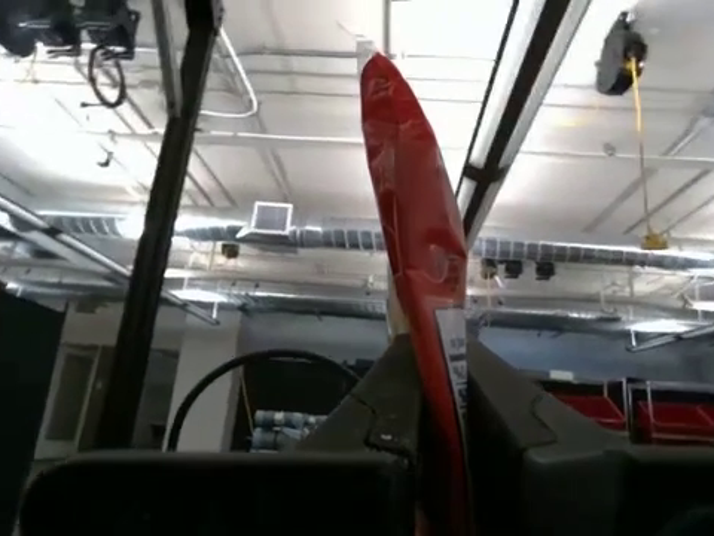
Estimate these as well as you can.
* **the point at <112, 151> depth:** 3.16 metres
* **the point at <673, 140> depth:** 2.71 metres
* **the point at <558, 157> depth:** 2.89 metres
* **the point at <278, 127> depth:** 2.97 metres
